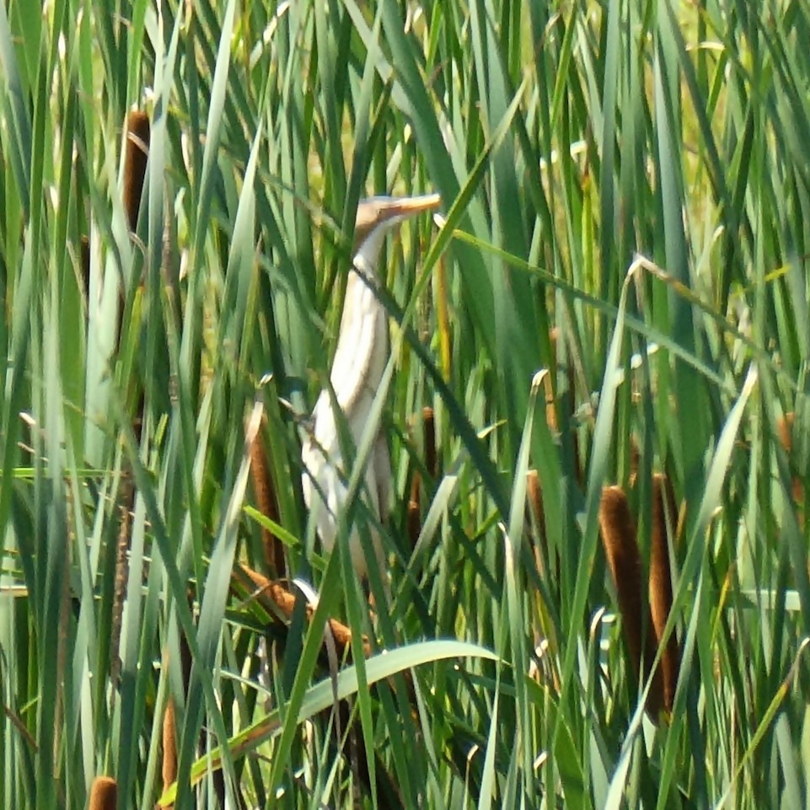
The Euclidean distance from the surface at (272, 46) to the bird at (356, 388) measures 49 cm.
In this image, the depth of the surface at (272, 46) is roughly 124 cm.
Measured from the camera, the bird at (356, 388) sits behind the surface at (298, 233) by 47 cm.
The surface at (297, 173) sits 121 cm from the camera.
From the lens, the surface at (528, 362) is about 112 cm away.
